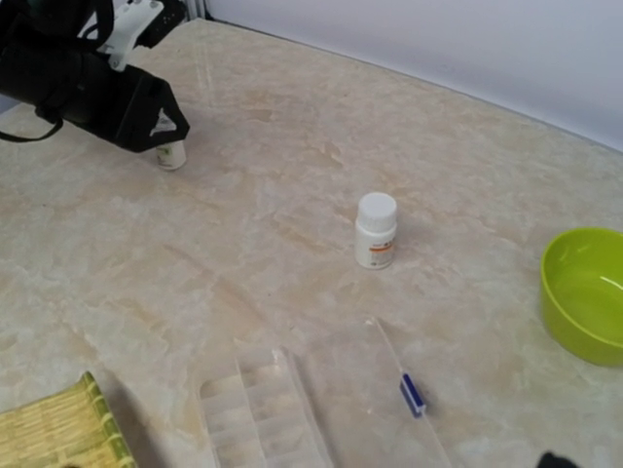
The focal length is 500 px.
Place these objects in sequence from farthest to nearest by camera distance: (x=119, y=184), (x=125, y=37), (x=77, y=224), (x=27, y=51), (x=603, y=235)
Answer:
1. (x=119, y=184)
2. (x=77, y=224)
3. (x=125, y=37)
4. (x=603, y=235)
5. (x=27, y=51)

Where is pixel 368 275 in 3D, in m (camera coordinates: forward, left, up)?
(0.401, -0.050, -0.033)

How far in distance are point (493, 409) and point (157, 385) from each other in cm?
23.1

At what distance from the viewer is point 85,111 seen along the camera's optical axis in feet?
1.222

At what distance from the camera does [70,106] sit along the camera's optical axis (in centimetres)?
35.9

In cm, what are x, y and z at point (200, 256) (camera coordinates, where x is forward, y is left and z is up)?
(42.0, 9.1, -1.9)

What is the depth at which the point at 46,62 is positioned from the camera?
0.322 m

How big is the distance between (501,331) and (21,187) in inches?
19.73

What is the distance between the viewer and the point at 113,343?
358mm

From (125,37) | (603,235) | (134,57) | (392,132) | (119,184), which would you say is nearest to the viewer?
(603,235)

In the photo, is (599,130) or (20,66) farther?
(599,130)

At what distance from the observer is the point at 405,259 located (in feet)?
1.349

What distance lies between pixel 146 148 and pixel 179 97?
236mm

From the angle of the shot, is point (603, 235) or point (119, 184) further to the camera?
point (119, 184)

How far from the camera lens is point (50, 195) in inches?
19.36

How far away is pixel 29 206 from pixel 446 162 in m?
0.440

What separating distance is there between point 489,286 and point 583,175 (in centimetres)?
20.7

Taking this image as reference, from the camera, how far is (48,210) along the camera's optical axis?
474mm

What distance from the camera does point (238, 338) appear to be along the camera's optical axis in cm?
36.0

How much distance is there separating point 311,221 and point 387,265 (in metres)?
0.085

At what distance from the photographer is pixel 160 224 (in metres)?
0.451

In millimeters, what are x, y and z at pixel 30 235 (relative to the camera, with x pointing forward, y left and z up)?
(448, 270, -1)

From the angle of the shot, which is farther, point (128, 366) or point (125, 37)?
point (125, 37)
